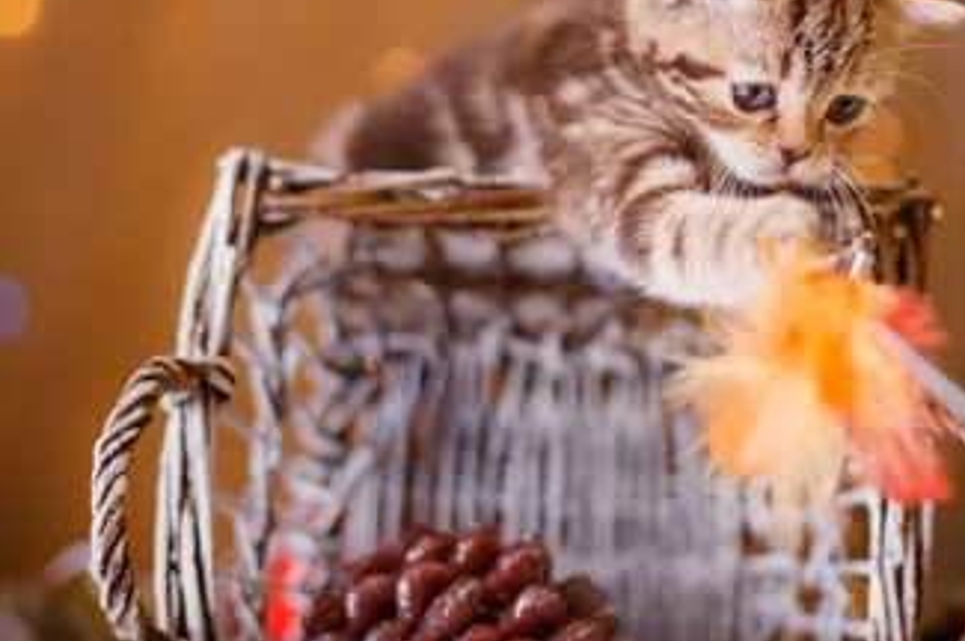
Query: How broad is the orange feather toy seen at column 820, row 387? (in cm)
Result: 7
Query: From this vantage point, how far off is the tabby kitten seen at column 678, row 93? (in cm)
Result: 56
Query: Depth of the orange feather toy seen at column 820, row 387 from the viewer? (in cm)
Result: 48
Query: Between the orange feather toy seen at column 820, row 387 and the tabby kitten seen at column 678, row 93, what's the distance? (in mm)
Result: 123
